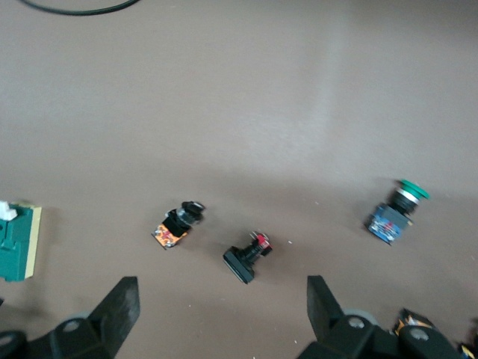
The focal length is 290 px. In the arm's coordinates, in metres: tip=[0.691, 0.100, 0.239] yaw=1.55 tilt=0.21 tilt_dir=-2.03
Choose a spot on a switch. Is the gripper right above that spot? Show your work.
Switch: at (17, 244)
Where the gripper would land: (265, 217)
Error right in the image: about -0.387 m
Error up in the image: about -0.043 m
Image right, in the arm's axes = (cos(yaw), sin(yaw)) = (cos(1.55), sin(1.55)) = (0.021, 1.000)
Image up, in the arm's axes = (-sin(yaw), cos(yaw)) = (-1.000, 0.021)
Move = error right * image right + error up * image up = -0.387 * (0.021, 1.000) + (-0.043) * (-1.000, 0.021) = (0.035, -0.388) m
Target = tip + move = (0.691, 0.100) + (0.035, -0.388) = (0.726, -0.288) m
Length of the move = sqrt(0.035^2 + (-0.388)^2) = 0.390 m
Lined up (within 0.02 m)? 0.390 >= 0.02, so no
